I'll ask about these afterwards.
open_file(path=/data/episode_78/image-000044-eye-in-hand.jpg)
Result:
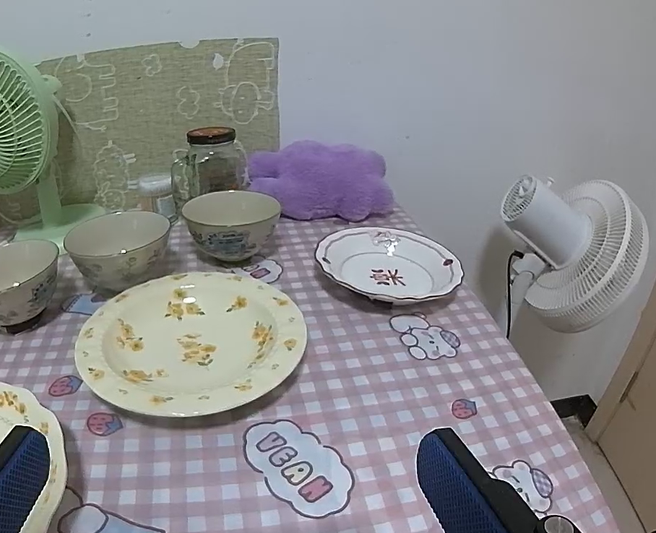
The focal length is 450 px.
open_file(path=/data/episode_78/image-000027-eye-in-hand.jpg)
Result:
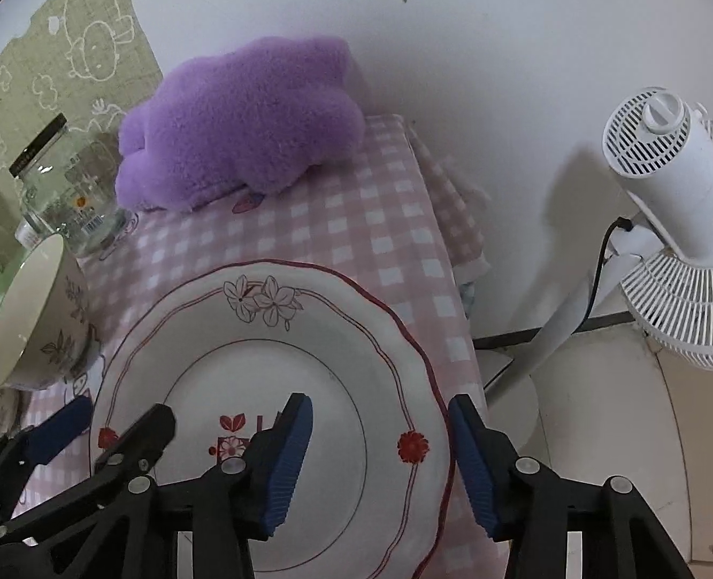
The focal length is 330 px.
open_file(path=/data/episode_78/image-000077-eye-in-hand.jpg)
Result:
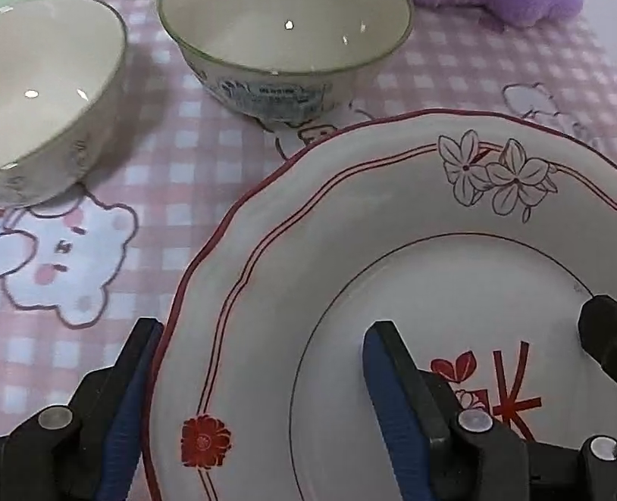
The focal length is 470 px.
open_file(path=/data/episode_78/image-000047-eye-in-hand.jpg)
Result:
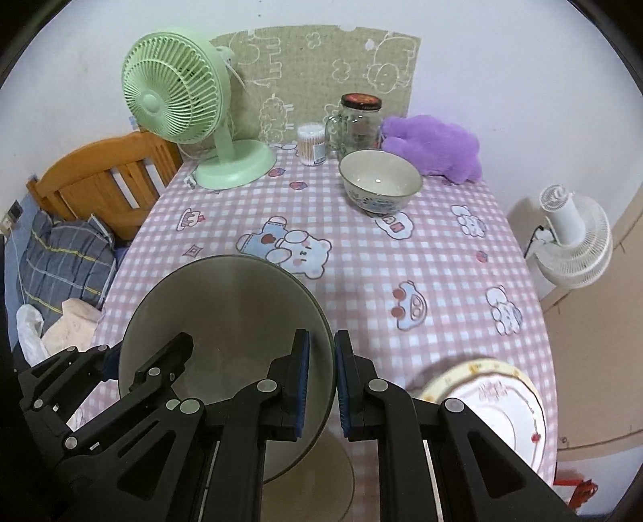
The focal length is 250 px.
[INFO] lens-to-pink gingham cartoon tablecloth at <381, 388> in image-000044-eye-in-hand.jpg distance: 37.3 centimetres
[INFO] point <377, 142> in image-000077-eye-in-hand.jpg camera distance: 12.9 centimetres
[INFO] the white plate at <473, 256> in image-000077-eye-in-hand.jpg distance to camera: 14.1 centimetres
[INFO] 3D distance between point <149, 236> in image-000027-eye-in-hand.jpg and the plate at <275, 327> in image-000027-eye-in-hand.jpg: 17.8 centimetres
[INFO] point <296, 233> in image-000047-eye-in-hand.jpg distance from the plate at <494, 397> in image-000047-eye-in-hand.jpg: 33.2 centimetres
